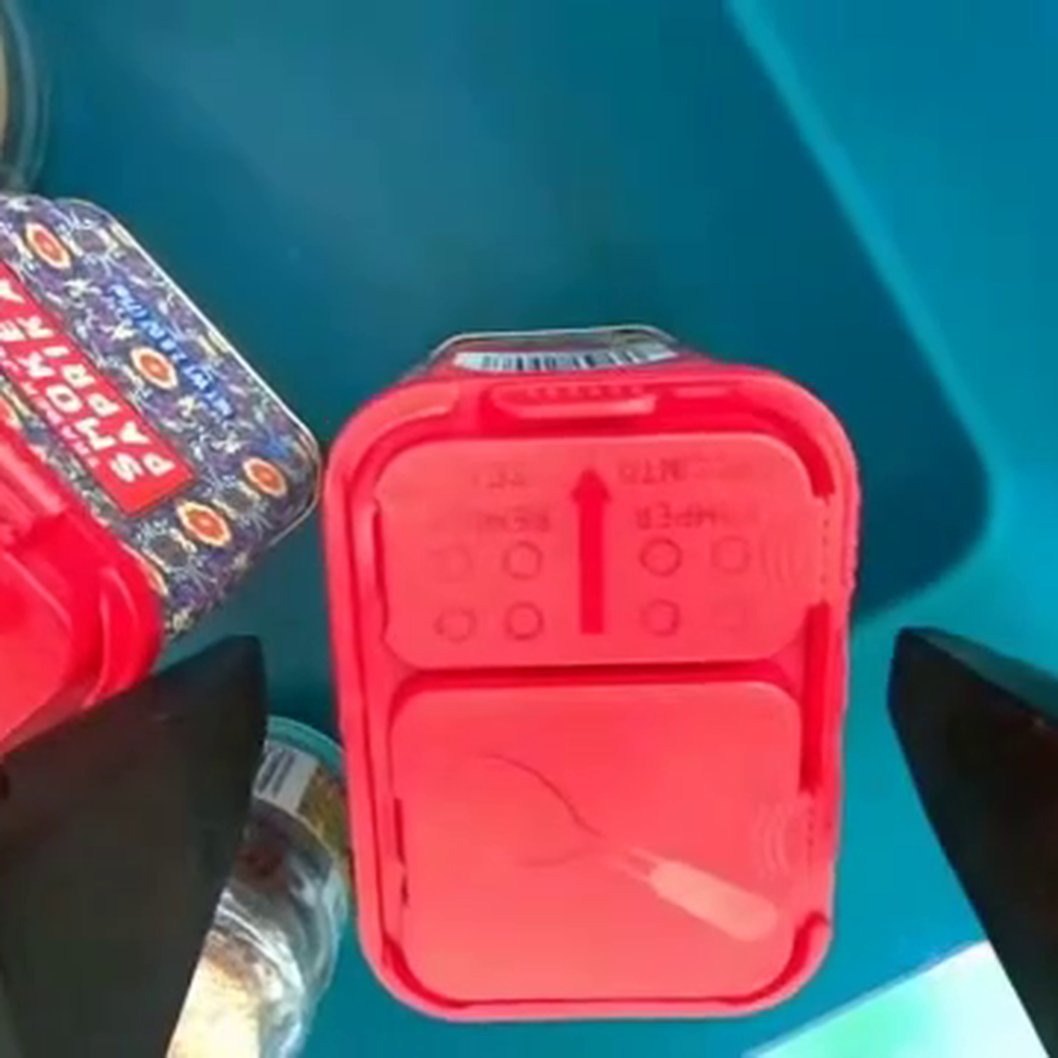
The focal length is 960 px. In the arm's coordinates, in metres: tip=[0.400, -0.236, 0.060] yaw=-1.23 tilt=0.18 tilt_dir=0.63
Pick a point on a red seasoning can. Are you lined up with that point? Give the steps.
Red seasoning can: at (592, 736)
Where the gripper would land: (603, 688)
Offset right in the picture ≈ -0.002 m
Offset up in the picture ≈ 0.003 m
Picture right, in the arm's axes = (cos(yaw), sin(yaw)) = (cos(-1.23), sin(-1.23)) = (0.334, -0.942)
Picture up, in the arm's axes = (-sin(yaw), cos(yaw)) = (0.942, 0.334)
Move = offset right * picture right + offset up * picture up = -0.002 * (0.334, -0.942) + 0.003 * (0.942, 0.334) = (0.002, 0.003) m
Target = tip + move = (0.400, -0.236) + (0.002, 0.003) = (0.402, -0.233) m
Distance to move = sqrt(0.002^2 + 0.003^2) = 0.004 m
Lined up (within 0.02 m)? 0.004 < 0.02, so yes
